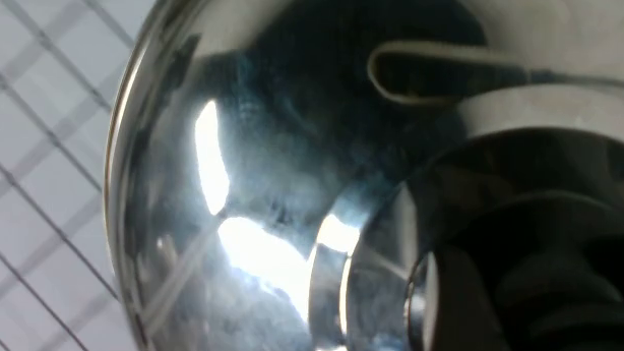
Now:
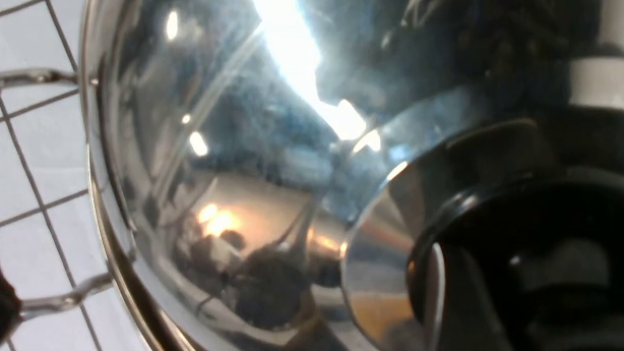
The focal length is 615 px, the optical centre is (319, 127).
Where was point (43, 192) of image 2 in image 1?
out of view
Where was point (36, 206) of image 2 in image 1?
out of view
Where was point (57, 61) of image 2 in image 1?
out of view
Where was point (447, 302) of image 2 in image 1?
on the gripper
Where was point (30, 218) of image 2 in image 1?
out of view
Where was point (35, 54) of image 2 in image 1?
out of view
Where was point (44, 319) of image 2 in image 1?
out of view
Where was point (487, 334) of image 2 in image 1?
on the gripper
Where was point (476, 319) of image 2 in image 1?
on the gripper
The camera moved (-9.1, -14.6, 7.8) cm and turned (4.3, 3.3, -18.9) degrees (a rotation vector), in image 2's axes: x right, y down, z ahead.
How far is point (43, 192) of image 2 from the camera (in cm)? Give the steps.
Match in image 1: out of view, so can't triangulate
Depth ≈ 32.4 cm
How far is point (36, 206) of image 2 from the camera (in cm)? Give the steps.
Match in image 1: out of view, so can't triangulate
Depth ≈ 32.4 cm
